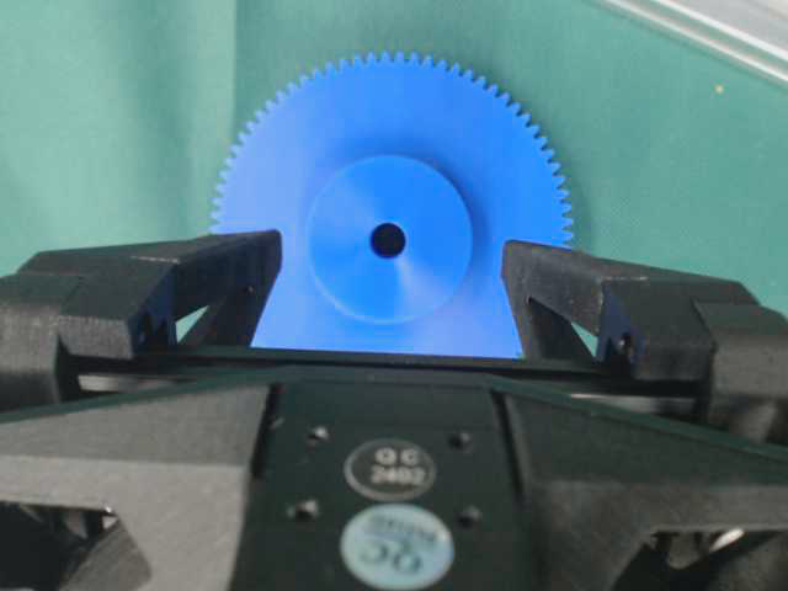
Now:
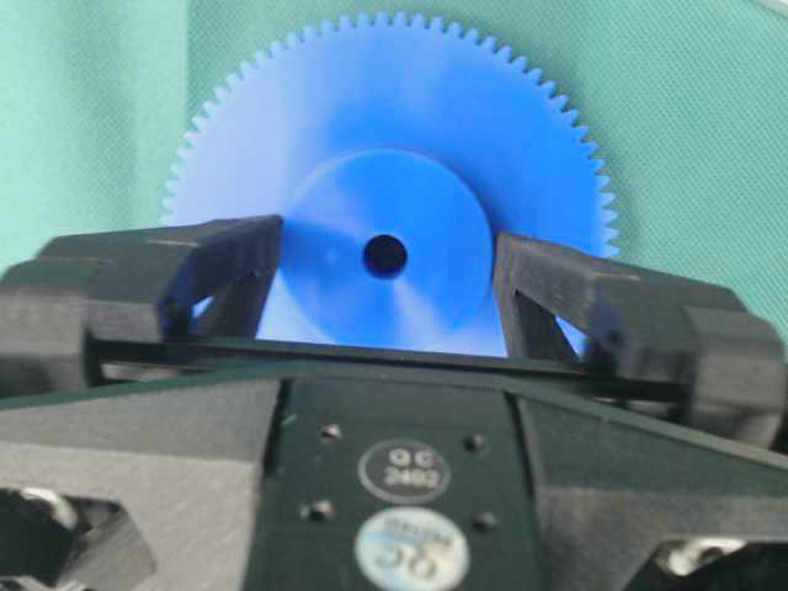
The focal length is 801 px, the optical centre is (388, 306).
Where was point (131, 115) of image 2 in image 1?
[189, 134]
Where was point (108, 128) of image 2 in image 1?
[171, 145]
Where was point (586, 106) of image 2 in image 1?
[547, 123]
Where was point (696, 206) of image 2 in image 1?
[639, 202]
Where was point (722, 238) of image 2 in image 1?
[661, 228]
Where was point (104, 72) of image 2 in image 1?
[168, 100]
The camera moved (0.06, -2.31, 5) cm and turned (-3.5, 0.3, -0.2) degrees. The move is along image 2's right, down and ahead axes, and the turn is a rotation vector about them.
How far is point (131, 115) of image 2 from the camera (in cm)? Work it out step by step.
In image 1: (189, 134)
Lens distortion: small
Without the rotation = (189, 134) rotated by (3.5, -0.3, 0.2) degrees = (182, 81)
Shift in x = 182 - 131 = 51 px
Pixels from centre = 182 - 388 = -206 px
Depth = (focal length × move right - pixels from centre × move ahead) / shift = (801 × 0.06 - (-206) × 5) / 51 = (48.06 - (-1030)) / 51 = 1078.06 / 51 = 21.1 cm
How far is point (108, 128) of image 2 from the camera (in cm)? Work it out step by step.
In image 1: (171, 145)
Lens distortion: small
Without the rotation = (171, 145) rotated by (3.5, -0.3, 0.2) degrees = (164, 92)
Shift in x = 164 - 108 = 56 px
Pixels from centre = 164 - 388 = -224 px
Depth = (focal length × move right - pixels from centre × move ahead) / shift = (801 × 0.06 - (-224) × 5) / 56 = (48.06 - (-1120)) / 56 = 1168.06 / 56 = 20.9 cm
